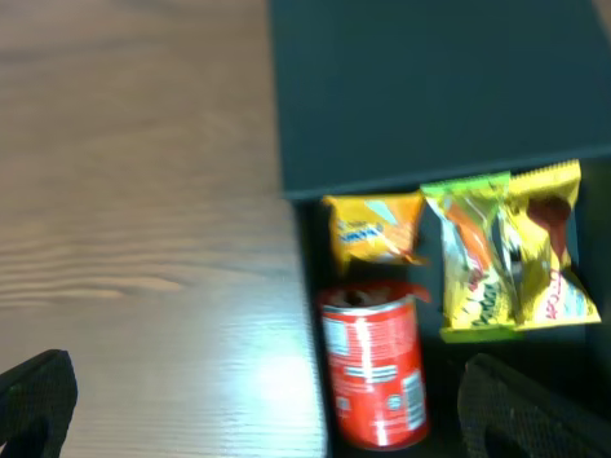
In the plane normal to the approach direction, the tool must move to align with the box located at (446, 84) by 110 millimeters to the right and 38 millimeters up.
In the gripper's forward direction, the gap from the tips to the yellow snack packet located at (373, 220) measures 196 millimeters.
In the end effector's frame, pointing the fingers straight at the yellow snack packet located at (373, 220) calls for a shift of 77 millimeters to the right and 55 millimeters down.
